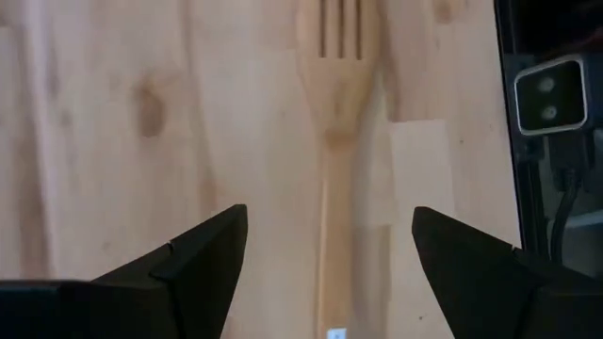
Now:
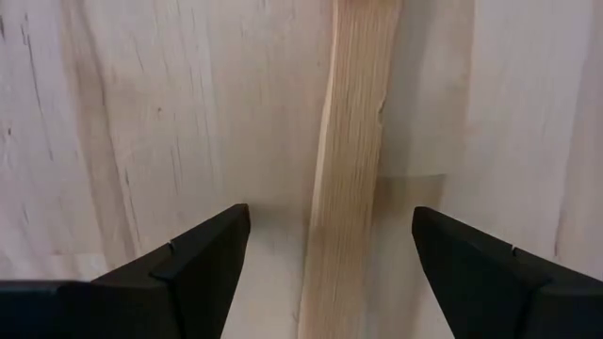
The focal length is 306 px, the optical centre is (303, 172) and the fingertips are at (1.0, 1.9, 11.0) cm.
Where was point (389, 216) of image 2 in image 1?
[361, 250]
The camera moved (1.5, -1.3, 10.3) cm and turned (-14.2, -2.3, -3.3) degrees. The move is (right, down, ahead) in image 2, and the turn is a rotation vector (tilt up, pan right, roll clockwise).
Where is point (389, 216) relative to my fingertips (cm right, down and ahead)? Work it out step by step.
Match in image 1: (361, 250)
Lens distortion: small
Without the rotation = (361, 250) rotated by (14.2, 2.3, 3.3) degrees = (369, 176)
Parallax in y = 176 - 216 = -40 px
Pixels from centre = 176 - 172 = 4 px
Depth = (focal length × move down - pixels from centre × move ahead) / parallax = (306 × (-1.3) - 4 × 10.3) / (-40) = (-397.8 - 41.2) / (-40) = -439 / (-40) = 11.0 cm
Right of the camera = (x - centre x) × depth / focal length = (389 - 303) × 11.0 / 306 = 3.1 cm
Down from the camera = (y - centre y) × depth / focal length = (216 - 172) × 11.0 / 306 = 1.6 cm
From the fingertips = (right, down, depth) - fingertips = (3.1, 1.6, 11.0) - (1.0, 1.9, 11.0) = (2.1, -0.3, 0.0) cm
Would closing now pinch that exact spot? maybe
